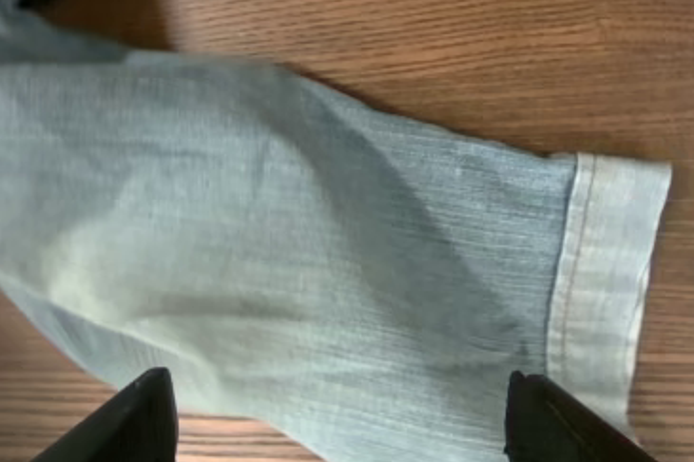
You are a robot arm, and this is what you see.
the denim @ (236, 231) side relative to gripper (left/right) = left
the denim @ (236, 231) offset from the gripper tips along pointing direction = 16.3 cm
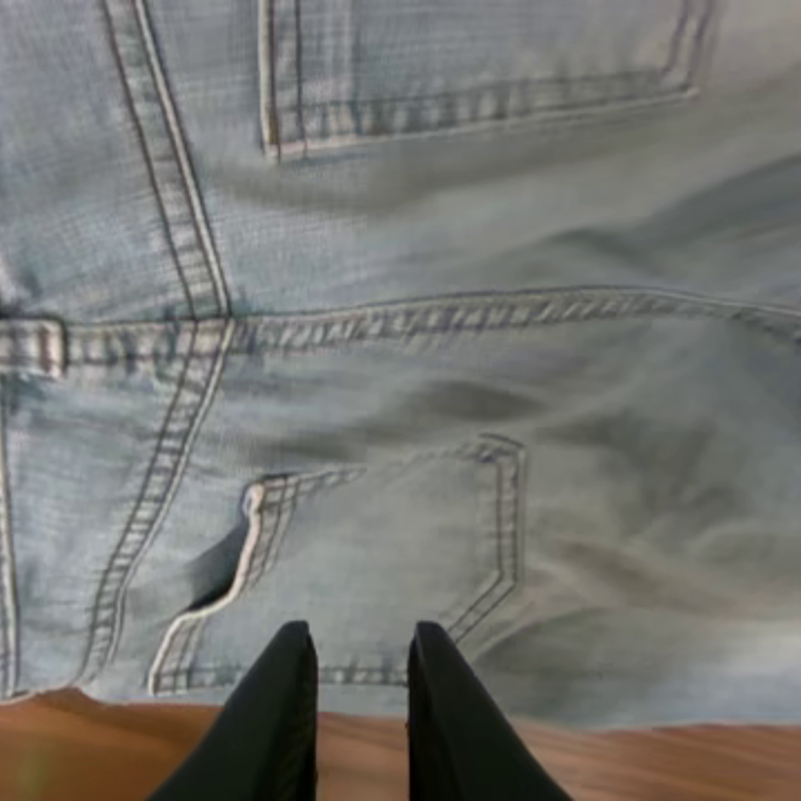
the denim @ (370, 319) offset from the gripper tips along pointing direction = 15.8 cm
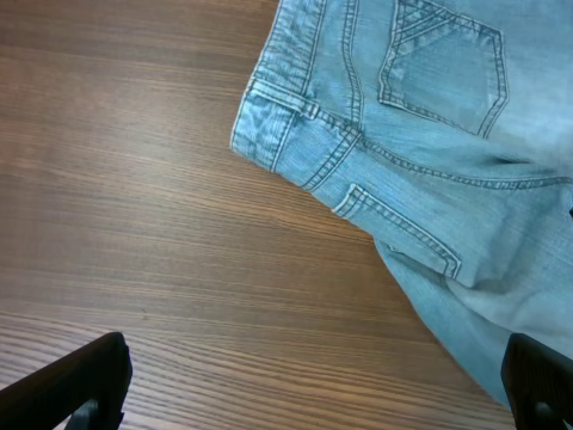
the denim @ (468, 118) offset from the gripper tips along pointing direction = 29.7 cm
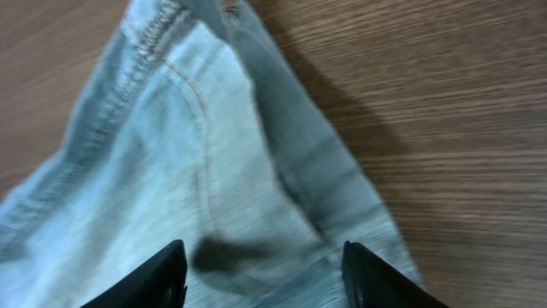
the denim @ (139, 163) offset from the gripper tips along pointing direction = 8.9 cm
